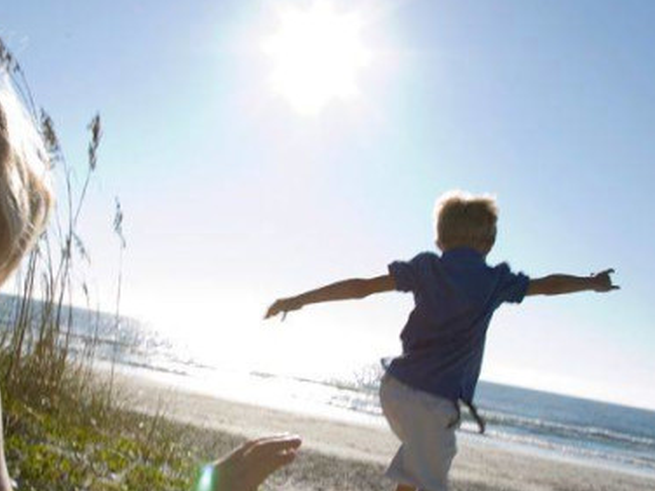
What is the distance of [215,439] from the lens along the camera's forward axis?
32.8 ft

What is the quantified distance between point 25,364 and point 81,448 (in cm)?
105

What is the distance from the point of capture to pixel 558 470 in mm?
17015

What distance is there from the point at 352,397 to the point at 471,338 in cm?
2701

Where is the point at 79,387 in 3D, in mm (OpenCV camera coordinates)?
(-2018, 1156, 6496)

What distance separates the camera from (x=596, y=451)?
26.3 m

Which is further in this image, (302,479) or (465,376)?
(302,479)

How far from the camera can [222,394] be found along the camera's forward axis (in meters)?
22.5

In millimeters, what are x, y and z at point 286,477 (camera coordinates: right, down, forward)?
(-431, 2415, 8437)

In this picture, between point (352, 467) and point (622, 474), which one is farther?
point (622, 474)

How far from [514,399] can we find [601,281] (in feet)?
195

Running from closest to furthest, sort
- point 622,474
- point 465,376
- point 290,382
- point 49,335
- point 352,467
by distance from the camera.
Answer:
1. point 465,376
2. point 49,335
3. point 352,467
4. point 622,474
5. point 290,382

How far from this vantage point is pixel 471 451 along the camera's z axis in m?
17.6

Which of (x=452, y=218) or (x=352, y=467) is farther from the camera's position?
(x=352, y=467)

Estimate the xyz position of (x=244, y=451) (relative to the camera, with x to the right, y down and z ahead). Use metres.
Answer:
(-0.13, 0.33, 1.29)

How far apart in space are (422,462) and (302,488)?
12.7ft

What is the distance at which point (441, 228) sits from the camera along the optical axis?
4719 mm

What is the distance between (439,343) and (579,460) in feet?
61.7

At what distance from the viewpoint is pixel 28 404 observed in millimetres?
5645

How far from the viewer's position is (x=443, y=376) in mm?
4329

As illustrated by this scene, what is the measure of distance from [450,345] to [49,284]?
10.8 feet

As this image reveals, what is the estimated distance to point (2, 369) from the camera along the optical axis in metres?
5.49

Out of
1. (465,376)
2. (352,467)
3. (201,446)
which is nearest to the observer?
(465,376)
